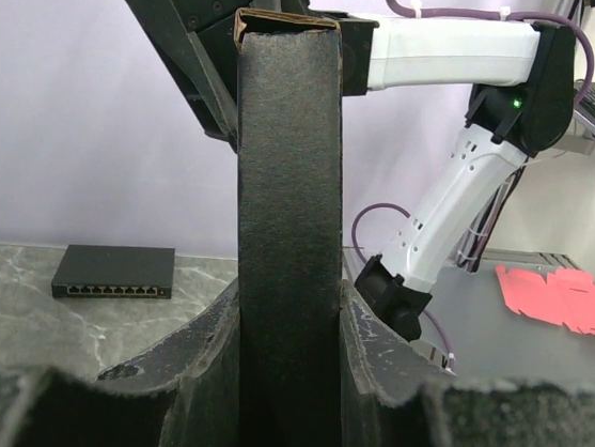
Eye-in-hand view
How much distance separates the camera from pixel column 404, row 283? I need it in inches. Roughly 20.8 in.
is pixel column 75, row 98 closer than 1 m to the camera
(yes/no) Yes
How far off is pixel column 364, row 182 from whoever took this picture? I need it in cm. Approximately 82.3 cm.
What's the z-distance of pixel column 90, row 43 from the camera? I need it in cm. That's 66.5 cm.
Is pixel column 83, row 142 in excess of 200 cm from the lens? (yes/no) No
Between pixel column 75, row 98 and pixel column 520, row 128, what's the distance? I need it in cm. That's roughly 61.4 cm.
